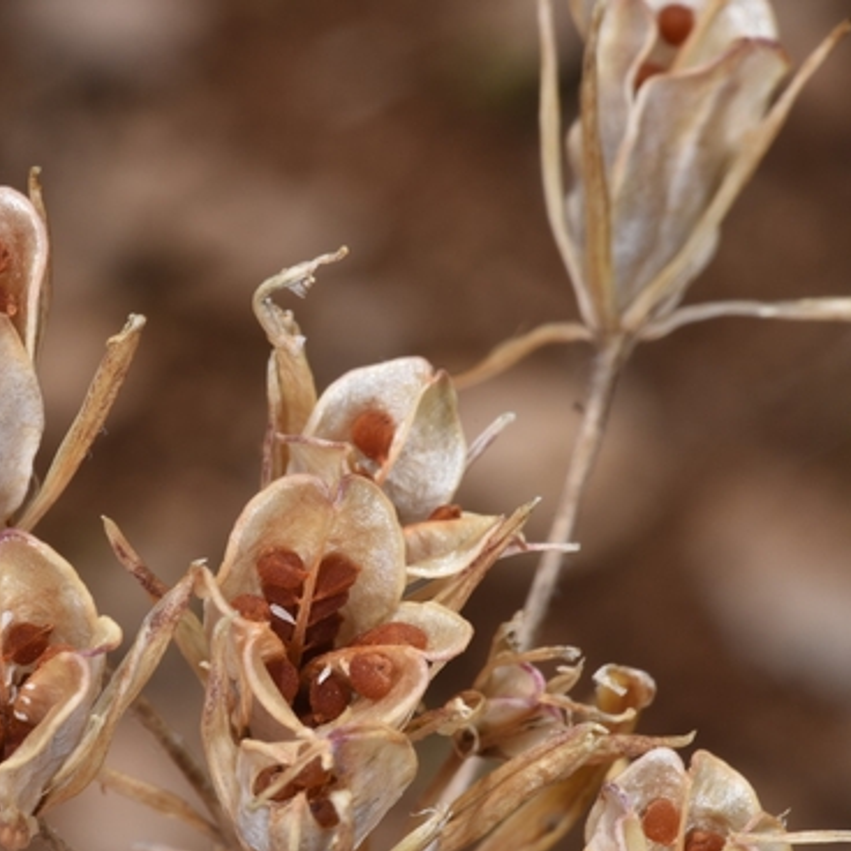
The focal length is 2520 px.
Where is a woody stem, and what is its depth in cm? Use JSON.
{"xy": [574, 482], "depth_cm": 9.1}
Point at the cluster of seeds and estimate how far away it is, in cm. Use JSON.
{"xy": [317, 634], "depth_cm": 7.5}
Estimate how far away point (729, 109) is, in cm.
9.0
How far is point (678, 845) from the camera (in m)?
0.073
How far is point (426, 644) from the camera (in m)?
0.073
